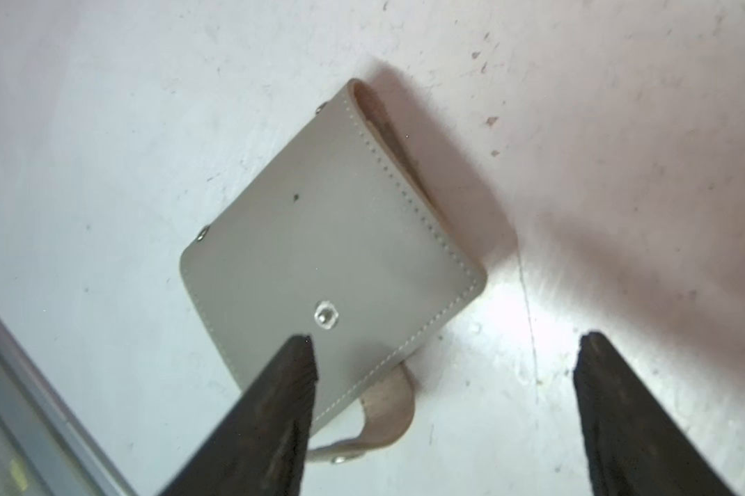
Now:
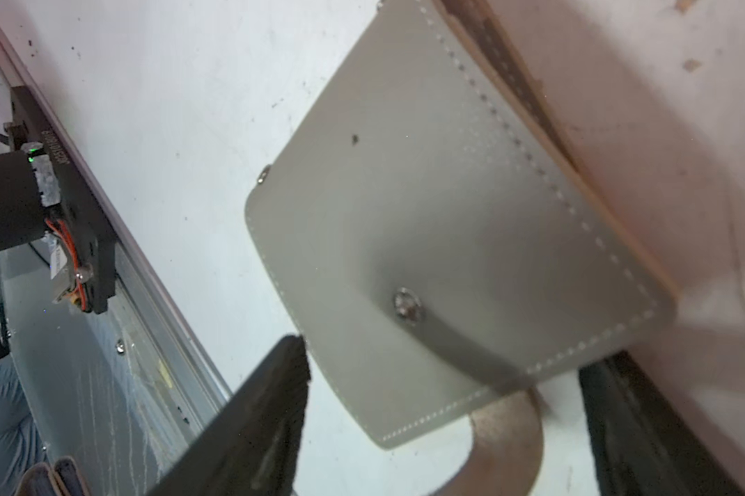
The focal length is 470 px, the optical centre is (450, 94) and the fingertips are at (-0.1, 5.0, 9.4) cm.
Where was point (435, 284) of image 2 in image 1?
[347, 297]
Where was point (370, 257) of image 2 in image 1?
[300, 286]
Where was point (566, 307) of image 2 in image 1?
[429, 291]
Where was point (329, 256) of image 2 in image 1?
[264, 287]
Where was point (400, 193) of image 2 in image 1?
[327, 231]
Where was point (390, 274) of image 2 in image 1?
[315, 296]
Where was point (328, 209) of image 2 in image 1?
[269, 250]
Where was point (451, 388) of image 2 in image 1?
[352, 374]
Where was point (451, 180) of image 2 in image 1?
[362, 219]
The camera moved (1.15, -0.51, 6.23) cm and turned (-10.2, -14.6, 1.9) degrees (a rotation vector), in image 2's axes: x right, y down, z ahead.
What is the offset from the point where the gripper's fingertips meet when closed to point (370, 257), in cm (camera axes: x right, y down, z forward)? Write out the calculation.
In image 1: (300, 286)
Lens distortion: small, but non-square pixels can throw off triangulation
Depth by eye ≈ 10.7 cm
Right of the camera ≈ -1.8 cm
Down from the camera ≈ 3.5 cm
Offset = (right, down, depth) - fingertips = (-1.8, 3.5, 10.7) - (-0.1, 5.0, 9.4) = (-1.7, -1.5, 1.3) cm
Between the fingers? no
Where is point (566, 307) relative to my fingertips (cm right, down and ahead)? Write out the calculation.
In image 1: (429, 291)
Lens distortion: small
With the camera's turn undone = (429, 291) rotated by (10.2, 14.6, -1.9) degrees = (553, 200)
Disparity in y = 200 - 307 = -107 px
Pixels from centre = 200 - 94 = 106 px
Depth = (focal length × move down - pixels from centre × move ahead) / disparity = (470 × (-0.51) - 106 × 6.23) / (-107) = (-239.7 - 660.38) / (-107) = -900.08 / (-107) = 8.4 cm
Right of the camera ≈ 2.1 cm
Down from the camera ≈ 3.6 cm
Offset = (right, down, depth) - fingertips = (2.1, 3.6, 8.4) - (-0.1, 5.0, 9.4) = (2.2, -1.4, -1.0) cm
Between the fingers? maybe
